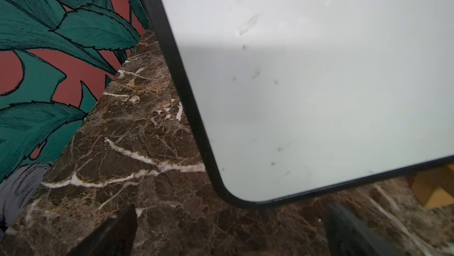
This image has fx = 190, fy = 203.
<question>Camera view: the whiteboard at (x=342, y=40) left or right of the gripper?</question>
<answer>Right.</answer>
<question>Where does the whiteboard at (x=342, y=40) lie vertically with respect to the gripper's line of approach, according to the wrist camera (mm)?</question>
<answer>76 mm up.</answer>
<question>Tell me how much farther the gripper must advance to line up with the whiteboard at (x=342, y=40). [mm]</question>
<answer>Approximately 7 mm.</answer>
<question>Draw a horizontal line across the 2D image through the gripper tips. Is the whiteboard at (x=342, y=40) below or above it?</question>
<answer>Above.</answer>
